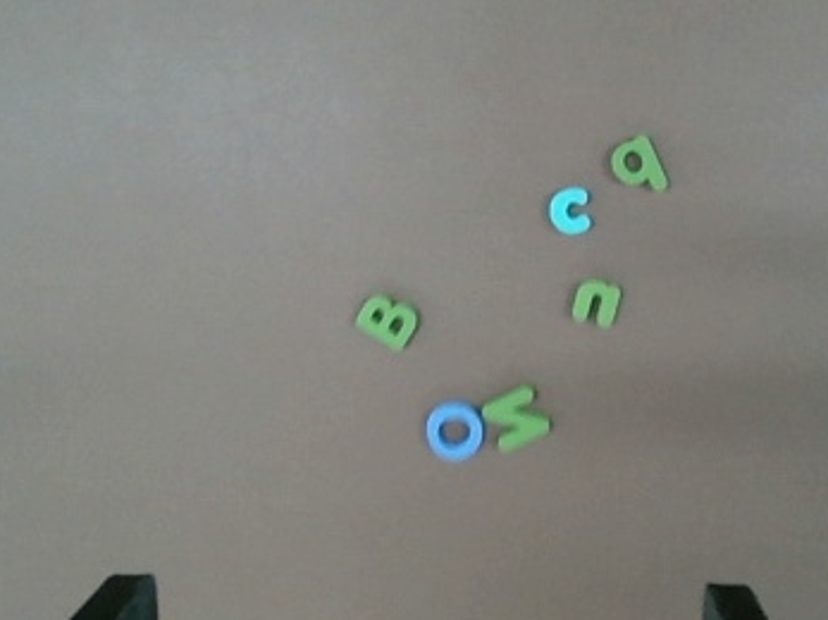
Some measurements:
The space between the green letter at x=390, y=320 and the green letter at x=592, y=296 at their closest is 8.9 cm.
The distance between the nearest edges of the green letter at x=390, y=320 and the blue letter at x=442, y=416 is 4.0 cm.
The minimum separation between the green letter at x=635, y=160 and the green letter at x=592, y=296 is 5.4 cm.
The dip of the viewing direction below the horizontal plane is 79°.
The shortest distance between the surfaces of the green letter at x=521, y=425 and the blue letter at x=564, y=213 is 9.0 cm.
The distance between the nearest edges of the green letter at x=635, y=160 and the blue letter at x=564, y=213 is 1.9 cm.
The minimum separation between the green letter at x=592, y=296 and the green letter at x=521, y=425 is 4.5 cm.
